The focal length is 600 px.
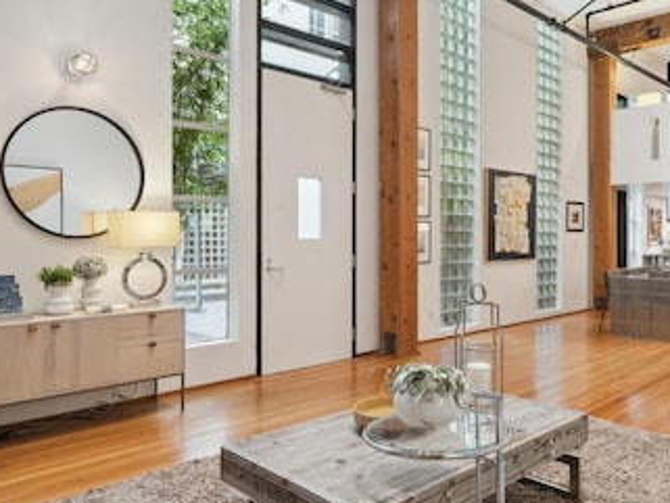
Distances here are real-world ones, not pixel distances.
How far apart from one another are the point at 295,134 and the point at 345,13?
1.48 m

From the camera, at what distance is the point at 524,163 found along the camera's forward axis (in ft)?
27.4

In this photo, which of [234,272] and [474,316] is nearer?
[234,272]

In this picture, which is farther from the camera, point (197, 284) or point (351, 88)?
point (351, 88)

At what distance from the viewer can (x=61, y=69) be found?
14.6 feet

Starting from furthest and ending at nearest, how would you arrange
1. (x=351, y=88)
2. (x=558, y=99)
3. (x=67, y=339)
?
(x=558, y=99)
(x=351, y=88)
(x=67, y=339)

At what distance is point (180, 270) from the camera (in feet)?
16.9

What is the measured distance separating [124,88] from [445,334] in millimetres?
4459

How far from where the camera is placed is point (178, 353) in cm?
456

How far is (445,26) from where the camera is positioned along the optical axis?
24.2 feet

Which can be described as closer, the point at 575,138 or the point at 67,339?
the point at 67,339

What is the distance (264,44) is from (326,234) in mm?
1830

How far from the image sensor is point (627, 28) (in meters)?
9.34

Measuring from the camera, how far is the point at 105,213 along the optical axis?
14.7ft

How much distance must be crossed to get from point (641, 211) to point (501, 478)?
424 inches

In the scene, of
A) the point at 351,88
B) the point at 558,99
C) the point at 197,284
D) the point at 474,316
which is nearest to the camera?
the point at 197,284

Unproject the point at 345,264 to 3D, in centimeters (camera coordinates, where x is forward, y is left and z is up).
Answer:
(613, -13, -13)

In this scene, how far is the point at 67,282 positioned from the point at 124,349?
1.88 feet

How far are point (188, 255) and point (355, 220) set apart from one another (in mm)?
1803

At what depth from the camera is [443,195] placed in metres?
7.37

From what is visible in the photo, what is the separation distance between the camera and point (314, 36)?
232 inches

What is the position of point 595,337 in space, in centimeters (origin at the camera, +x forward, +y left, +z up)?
(705, -322, -105)

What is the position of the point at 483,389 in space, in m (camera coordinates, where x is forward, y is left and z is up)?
(2.42, -0.62, -0.57)
